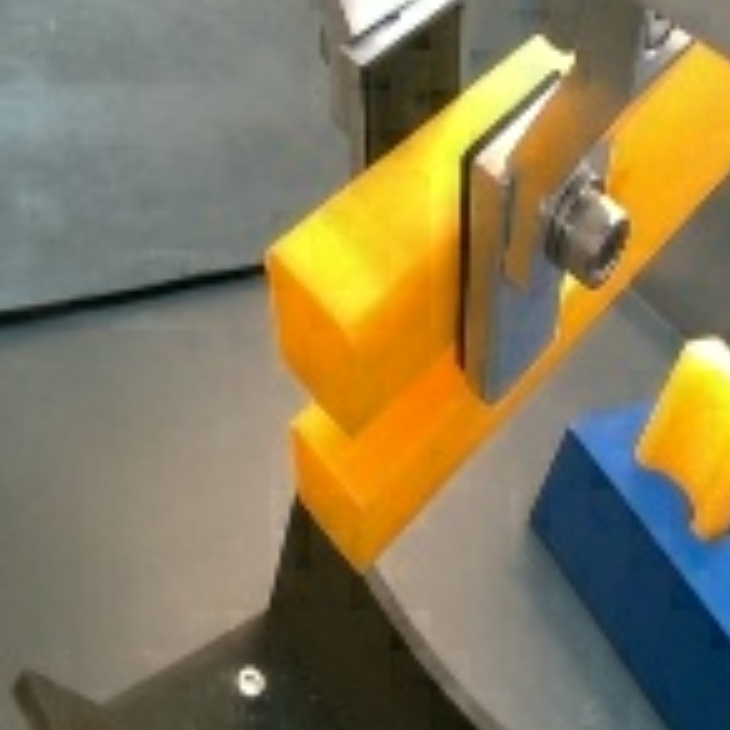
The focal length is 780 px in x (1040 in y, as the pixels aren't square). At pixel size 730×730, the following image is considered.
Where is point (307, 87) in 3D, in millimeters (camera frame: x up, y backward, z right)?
(130, -506, -35)

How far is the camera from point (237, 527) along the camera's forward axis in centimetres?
34.0

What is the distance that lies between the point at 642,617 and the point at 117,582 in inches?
9.00

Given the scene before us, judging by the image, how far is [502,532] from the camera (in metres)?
0.39

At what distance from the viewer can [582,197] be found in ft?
0.37

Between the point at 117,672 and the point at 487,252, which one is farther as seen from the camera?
the point at 117,672

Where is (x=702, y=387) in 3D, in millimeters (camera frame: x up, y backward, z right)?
(-8, -351, 156)

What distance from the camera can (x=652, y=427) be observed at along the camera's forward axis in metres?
0.37

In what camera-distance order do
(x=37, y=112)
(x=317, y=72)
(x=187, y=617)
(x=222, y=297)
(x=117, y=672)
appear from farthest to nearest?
(x=317, y=72) → (x=222, y=297) → (x=37, y=112) → (x=187, y=617) → (x=117, y=672)

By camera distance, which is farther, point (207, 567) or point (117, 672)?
point (207, 567)

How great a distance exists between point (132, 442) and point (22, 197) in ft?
0.35

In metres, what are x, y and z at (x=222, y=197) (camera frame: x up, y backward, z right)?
(0.070, -0.453, -0.080)

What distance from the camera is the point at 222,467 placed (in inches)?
14.20

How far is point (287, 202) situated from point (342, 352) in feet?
1.21

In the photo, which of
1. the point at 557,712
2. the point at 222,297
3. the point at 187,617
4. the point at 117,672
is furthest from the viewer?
the point at 222,297

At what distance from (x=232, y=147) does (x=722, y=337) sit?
14.64 inches

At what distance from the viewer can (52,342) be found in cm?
37.9

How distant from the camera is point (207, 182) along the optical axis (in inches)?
17.68

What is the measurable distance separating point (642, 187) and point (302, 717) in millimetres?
188

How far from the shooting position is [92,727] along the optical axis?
242 millimetres

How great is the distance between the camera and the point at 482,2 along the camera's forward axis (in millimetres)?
633

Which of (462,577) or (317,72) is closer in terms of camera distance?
(462,577)

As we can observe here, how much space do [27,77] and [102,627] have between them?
0.21 meters
